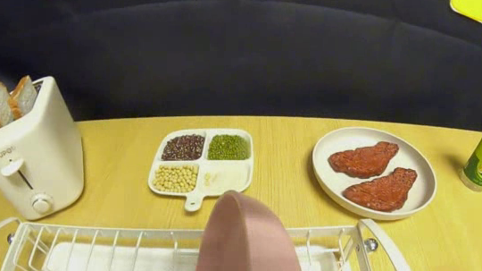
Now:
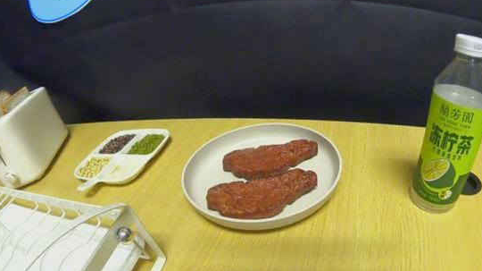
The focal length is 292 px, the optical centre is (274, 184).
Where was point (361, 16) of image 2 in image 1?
[404, 36]
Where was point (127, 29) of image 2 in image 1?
[171, 12]
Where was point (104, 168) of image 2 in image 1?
[198, 179]
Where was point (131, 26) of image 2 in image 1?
[178, 9]
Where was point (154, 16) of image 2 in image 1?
[214, 2]
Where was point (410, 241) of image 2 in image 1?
[477, 211]
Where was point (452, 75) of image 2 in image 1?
out of view
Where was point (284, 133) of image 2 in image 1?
[368, 136]
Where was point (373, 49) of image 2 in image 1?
[405, 63]
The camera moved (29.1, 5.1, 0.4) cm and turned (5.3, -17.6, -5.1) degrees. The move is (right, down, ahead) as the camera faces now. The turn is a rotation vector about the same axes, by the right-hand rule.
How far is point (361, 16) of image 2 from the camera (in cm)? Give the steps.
Same point in image 1: (404, 36)
Lens distortion: too large to triangulate
Depth by eye ≈ 40.8 cm
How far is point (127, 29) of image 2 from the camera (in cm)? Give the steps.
Same point in image 1: (171, 12)
Lens distortion: too large to triangulate
Depth by eye ≈ 47.1 cm
